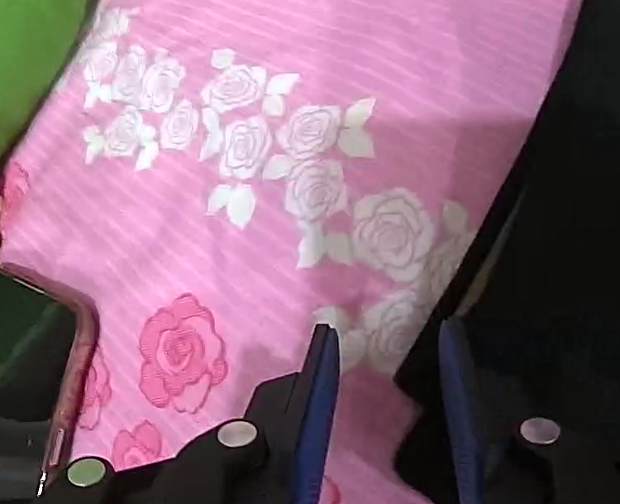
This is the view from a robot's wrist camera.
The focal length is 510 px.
Relative to the camera, the point at 414,166 sits at a depth of 16.5 centimeters.
The point at 437,482 and the point at 487,212 differ in depth, and the closer of them is the point at 437,482.
In terms of distance to the camera, between the point at 246,450 and the point at 354,209 the larger belongs to the point at 354,209.
The depth at the point at 9,207 is 24.2 centimeters.
The real-world distance between the point at 323,256 and the point at 437,482 is approximately 8.0 centimeters.
The camera sees the point at 323,256 at a depth of 16.6 centimeters.
